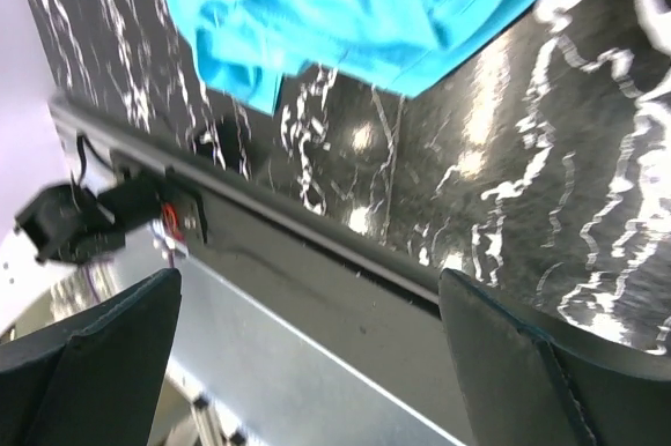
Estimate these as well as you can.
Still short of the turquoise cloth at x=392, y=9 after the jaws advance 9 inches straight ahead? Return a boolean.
False
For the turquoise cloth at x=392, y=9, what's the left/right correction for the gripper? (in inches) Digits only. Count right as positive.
1.7
